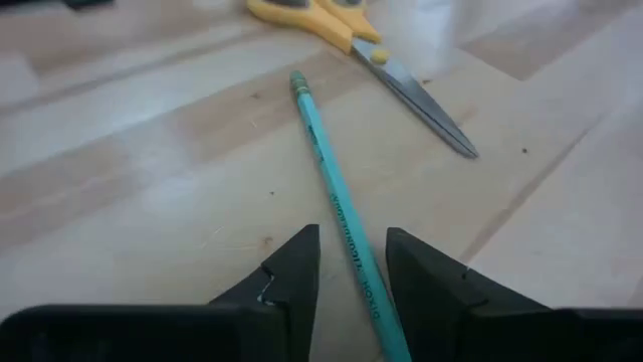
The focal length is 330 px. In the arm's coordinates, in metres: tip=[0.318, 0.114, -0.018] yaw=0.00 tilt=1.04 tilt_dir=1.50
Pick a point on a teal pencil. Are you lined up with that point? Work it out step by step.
Teal pencil: at (337, 201)
Where the gripper would land, going straight down: (354, 238)
Gap right in the picture ~ -0.007 m
Gap up in the picture ~ 0.011 m
Picture right, in the arm's axes = (cos(yaw), sin(yaw)) = (cos(0.00), sin(0.00)) = (1.000, 0.000)
Picture up, in the arm's axes = (-sin(yaw), cos(yaw)) = (0.000, 1.000)
Move = gap right * picture right + gap up * picture up = -0.007 * (1.000, 0.000) + 0.011 * (0.000, 1.000) = (-0.007, 0.011) m
New position = tip + move = (0.318, 0.114) + (-0.007, 0.011) = (0.311, 0.125) m
Distance to move = sqrt((-0.007)**2 + 0.011**2) = 0.013 m
Lined up (within 0.02 m)? 0.013 < 0.02, so yes
